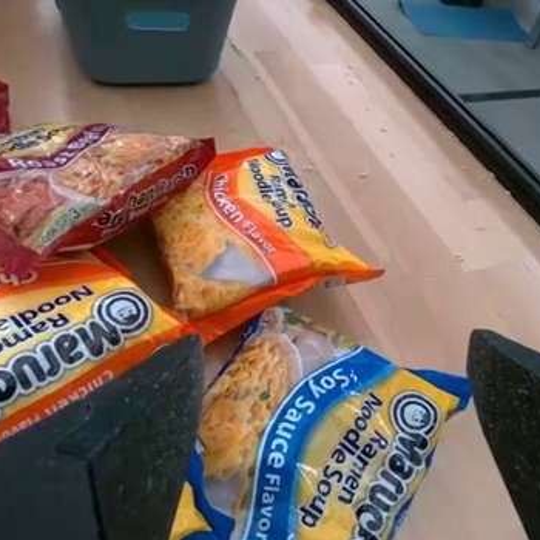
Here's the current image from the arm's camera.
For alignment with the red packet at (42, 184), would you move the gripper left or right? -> Left.
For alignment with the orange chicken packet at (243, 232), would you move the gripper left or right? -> Left.
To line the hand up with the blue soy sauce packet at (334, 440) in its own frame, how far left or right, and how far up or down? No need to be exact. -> 1 centimeter right, then 8 centimeters down.
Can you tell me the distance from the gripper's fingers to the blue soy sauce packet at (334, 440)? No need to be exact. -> Roughly 11 centimeters.
